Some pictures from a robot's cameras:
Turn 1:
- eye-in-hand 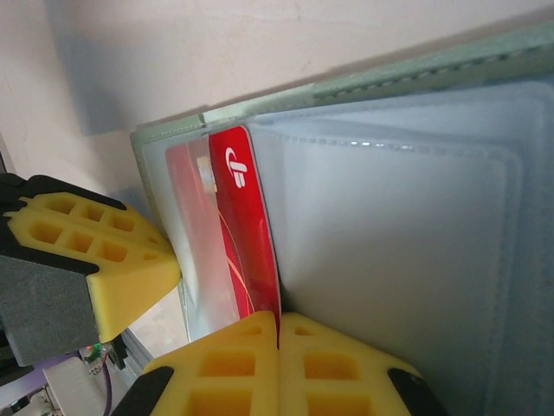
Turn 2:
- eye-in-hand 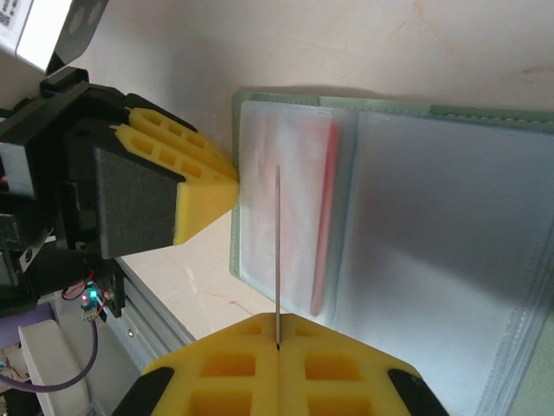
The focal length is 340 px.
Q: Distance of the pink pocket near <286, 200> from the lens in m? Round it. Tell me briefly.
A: 0.16 m from the camera.
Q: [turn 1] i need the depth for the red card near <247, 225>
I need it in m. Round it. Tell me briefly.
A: I'd say 0.10 m.
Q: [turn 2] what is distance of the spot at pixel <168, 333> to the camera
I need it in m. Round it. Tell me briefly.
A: Depth: 0.32 m.
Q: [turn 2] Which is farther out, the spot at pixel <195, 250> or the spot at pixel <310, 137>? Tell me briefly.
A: The spot at pixel <195, 250>, I'd say.
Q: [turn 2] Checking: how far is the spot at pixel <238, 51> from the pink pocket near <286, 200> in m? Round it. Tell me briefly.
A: roughly 0.08 m
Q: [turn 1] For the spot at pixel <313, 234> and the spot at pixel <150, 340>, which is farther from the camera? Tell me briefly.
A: The spot at pixel <150, 340> is the more distant one.
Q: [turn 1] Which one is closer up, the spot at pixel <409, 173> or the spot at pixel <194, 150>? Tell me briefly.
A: The closer one is the spot at pixel <409, 173>.
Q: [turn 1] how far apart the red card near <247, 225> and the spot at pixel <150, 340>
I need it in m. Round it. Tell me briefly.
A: Somewhere around 0.21 m.
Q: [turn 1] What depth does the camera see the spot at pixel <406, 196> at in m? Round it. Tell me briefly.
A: Estimated at 0.06 m.
